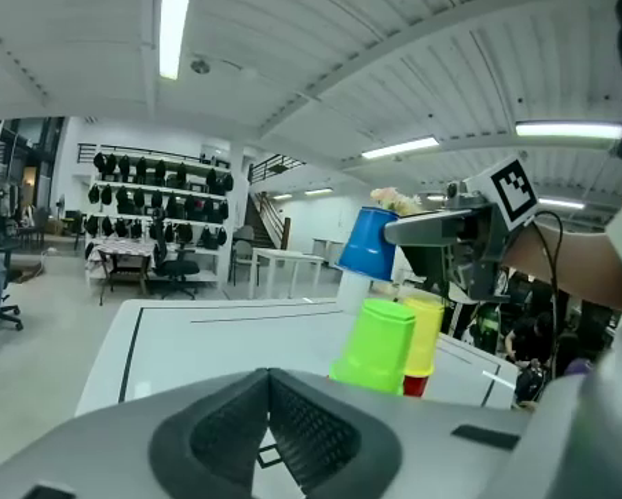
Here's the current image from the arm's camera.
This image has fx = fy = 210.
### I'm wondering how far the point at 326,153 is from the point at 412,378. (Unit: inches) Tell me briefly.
Roughly 186.9 in in a straight line.

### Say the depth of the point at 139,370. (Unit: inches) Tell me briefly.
The depth is 7.3 in.

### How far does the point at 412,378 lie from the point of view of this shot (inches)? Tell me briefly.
Maybe 9.1 in.

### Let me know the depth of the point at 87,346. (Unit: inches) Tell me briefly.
About 34.7 in.

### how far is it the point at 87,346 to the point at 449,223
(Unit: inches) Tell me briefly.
roughly 80.5 in

